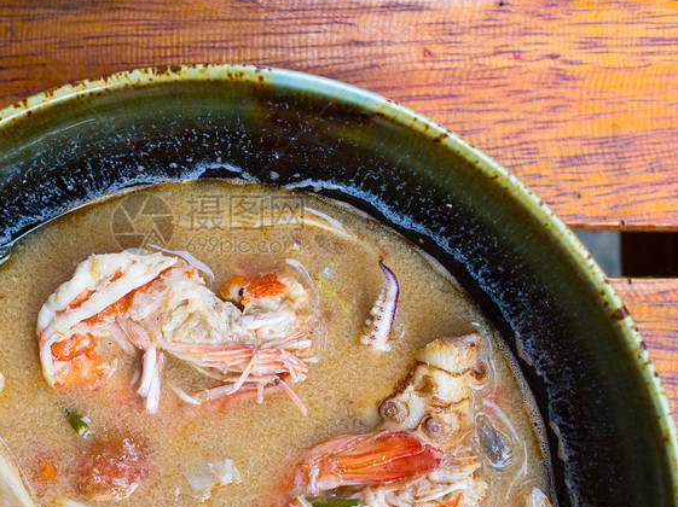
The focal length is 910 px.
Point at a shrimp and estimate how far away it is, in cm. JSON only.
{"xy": [174, 327], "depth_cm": 18.5}
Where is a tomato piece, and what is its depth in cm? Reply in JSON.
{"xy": [113, 467], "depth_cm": 18.5}
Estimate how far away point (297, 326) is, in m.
0.187
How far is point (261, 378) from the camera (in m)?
0.188
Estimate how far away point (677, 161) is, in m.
0.208
